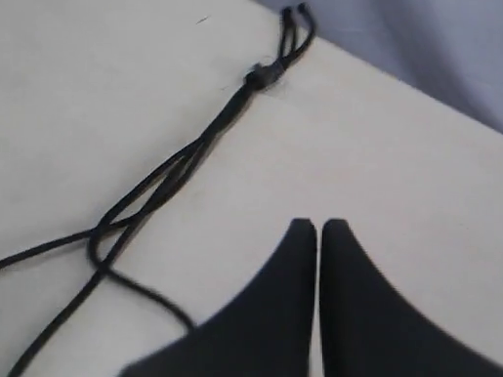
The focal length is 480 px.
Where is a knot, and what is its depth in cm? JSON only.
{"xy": [262, 76], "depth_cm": 54.3}
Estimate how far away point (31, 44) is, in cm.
52.6
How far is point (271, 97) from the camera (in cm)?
55.6
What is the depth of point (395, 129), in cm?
56.6
